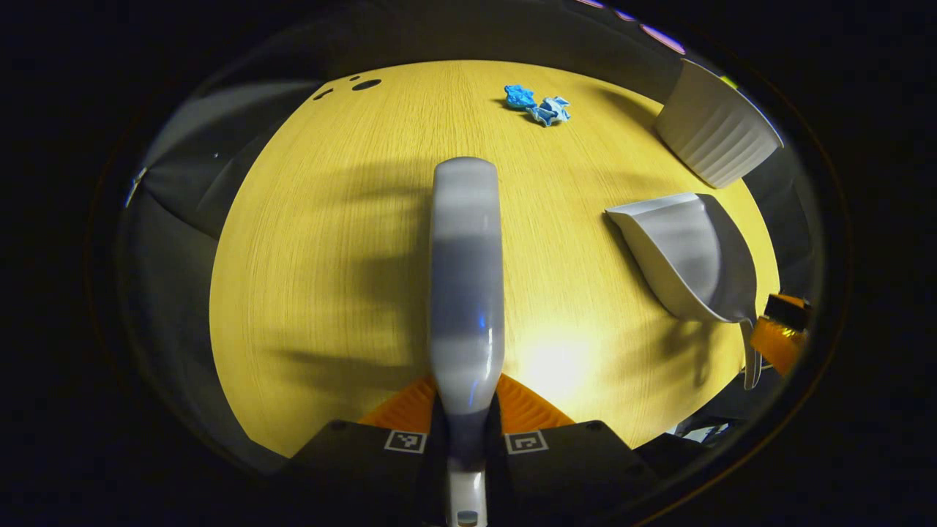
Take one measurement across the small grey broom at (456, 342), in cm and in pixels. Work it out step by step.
True size ~ 3.3 cm
Endpoints: (430, 342), (504, 342)
Apparent size = 504 - 430 = 74 px
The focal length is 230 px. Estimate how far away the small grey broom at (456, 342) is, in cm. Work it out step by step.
Depth = focal length * true size / apparent size = 230 * 3.3 / 74 = 10.3 cm
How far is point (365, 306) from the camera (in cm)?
14.6
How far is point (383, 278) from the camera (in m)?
0.153
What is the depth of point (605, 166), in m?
0.195
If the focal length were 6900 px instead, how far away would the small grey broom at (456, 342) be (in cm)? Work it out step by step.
Depth = focal length * true size / apparent size = 6900 * 3.3 / 74 = 307.7 cm
